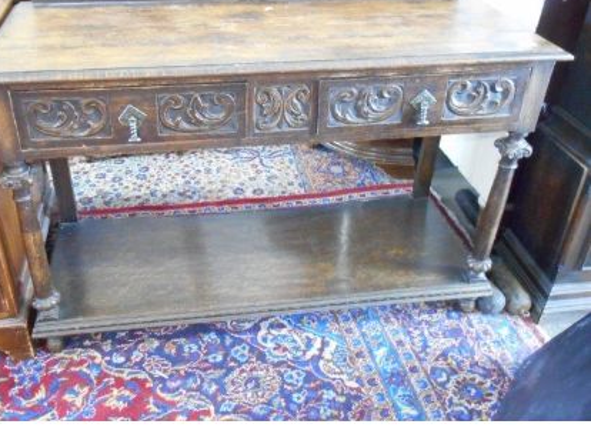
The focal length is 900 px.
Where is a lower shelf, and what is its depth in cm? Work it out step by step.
Location: (253, 266)
Endpoints: (56, 279), (463, 249)
Apparent span = √((463 − 56)² + (279 − 249)²) = 408 px
Real span ≈ 114.2 cm
Depth = focal length × real span ÷ apparent span = 900 × 114.2 ÷ 408 = 251.9 cm
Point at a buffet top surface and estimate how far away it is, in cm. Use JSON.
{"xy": [249, 37], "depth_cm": 212.6}
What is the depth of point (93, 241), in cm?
258.4
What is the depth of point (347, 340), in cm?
243.6
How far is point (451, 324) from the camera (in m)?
2.488
